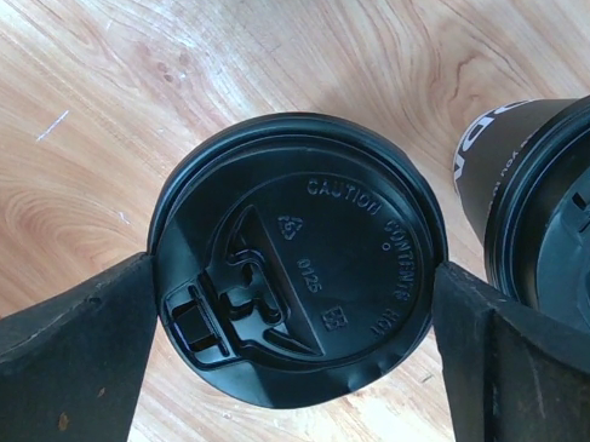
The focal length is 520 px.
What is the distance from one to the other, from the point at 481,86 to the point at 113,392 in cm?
20.4

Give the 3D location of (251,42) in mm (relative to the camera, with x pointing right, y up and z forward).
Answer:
(-20, 82, 238)

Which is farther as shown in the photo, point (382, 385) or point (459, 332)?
point (382, 385)

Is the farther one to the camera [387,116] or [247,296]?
[387,116]

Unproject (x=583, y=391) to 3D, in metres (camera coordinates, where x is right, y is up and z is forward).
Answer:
(0.036, -0.021, 0.064)

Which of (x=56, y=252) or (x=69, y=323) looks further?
(x=56, y=252)

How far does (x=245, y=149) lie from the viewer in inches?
5.33

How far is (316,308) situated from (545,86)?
0.561ft

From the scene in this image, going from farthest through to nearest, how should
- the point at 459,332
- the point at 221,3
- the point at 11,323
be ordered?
the point at 221,3, the point at 459,332, the point at 11,323

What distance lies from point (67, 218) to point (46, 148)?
1.44 inches

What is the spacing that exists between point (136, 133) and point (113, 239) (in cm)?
5.7

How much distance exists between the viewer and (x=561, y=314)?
14.4 centimetres

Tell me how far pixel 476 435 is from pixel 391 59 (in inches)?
6.99

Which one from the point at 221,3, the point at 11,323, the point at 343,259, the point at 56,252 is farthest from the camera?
the point at 56,252

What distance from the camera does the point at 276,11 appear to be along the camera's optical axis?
234mm

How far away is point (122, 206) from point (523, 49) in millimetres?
208

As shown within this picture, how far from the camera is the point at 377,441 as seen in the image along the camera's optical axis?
30.4 cm

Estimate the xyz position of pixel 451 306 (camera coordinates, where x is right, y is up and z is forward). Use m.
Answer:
(0.038, -0.021, 0.125)

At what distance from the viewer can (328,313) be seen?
0.471 feet

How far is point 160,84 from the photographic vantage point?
246 mm

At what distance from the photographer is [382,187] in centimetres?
13.5

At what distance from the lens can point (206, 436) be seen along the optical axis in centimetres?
30.7

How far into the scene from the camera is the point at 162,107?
0.25 metres
